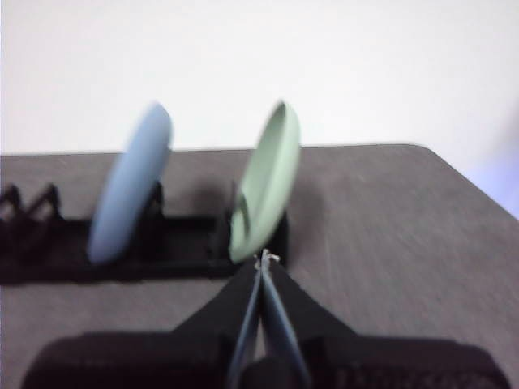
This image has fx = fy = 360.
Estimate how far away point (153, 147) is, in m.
0.36
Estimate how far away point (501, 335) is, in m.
0.36
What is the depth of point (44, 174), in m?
0.66
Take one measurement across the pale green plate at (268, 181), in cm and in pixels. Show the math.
Physical size: about 17.4 cm
Edges: (238, 261), (293, 111)
Apparent size = sqrt((293 - 238)^2 + (261 - 111)^2) = 160 px
